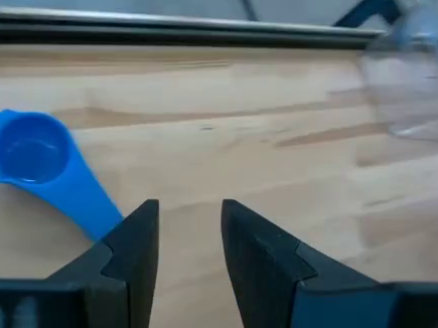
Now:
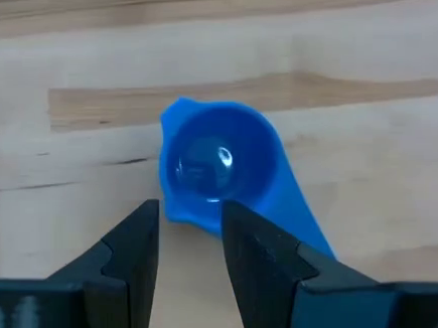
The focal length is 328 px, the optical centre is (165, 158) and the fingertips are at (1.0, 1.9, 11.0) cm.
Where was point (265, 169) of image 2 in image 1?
[62, 154]
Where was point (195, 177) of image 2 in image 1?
[18, 164]
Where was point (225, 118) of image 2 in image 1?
[35, 123]
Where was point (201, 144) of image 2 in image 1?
[20, 140]
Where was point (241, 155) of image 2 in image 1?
[48, 148]
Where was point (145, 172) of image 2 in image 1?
out of view
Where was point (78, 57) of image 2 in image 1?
out of view
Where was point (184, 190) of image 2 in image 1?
[8, 169]
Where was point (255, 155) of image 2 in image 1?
[56, 147]
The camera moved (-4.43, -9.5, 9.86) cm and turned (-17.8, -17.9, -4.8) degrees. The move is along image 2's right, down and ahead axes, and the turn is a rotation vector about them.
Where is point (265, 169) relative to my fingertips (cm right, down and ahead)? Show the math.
Match in image 1: (62, 154)
Lens distortion: small
Corrected for the turn = (62, 154) rotated by (17.8, 17.9, 4.8) degrees = (171, 46)
Shift in y = 46 - 169 = -123 px
Pixels from centre = 46 - 158 = -112 px
Depth = (focal length * move down - pixels from centre * move ahead) / shift = (328 * (-9.5) - (-112) * 9.86) / (-123) = (-3116 - (-1104.32)) / (-123) = -2011.68 / (-123) = 16.4 cm
Right of the camera = (x - centre x) * depth / focal length = (265 - 165) * 16.4 / 328 = 5.0 cm
Down from the camera = (y - centre y) * depth / focal length = (169 - 158) * 16.4 / 328 = 0.5 cm
Offset = (right, down, depth) - fingertips = (5.0, 0.5, 16.4) - (1.0, 1.9, 11.0) = (4.0, -1.4, 5.4) cm
If I closed now, would that point be between the fingertips? no
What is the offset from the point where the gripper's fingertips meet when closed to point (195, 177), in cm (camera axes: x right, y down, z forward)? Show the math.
Match in image 1: (18, 164)
Lens distortion: small
Corrected for the turn = (18, 164) rotated by (17.8, 17.9, 4.8) degrees = (130, 55)
Shift in y = 55 - 177 = -122 px
Pixels from centre = 55 - 158 = -103 px
Depth = (focal length * move down - pixels from centre * move ahead) / shift = (328 * (-9.5) - (-103) * 9.86) / (-122) = (-3116 - (-1015.58)) / (-122) = -2100.42 / (-122) = 17.2 cm
Right of the camera = (x - centre x) * depth / focal length = (195 - 165) * 17.2 / 328 = 1.6 cm
Down from the camera = (y - centre y) * depth / focal length = (177 - 158) * 17.2 / 328 = 1.0 cm
Offset = (right, down, depth) - fingertips = (1.6, 1.0, 17.2) - (1.0, 1.9, 11.0) = (0.6, -0.9, 6.2) cm
If I closed now, would that point be between the fingertips? no
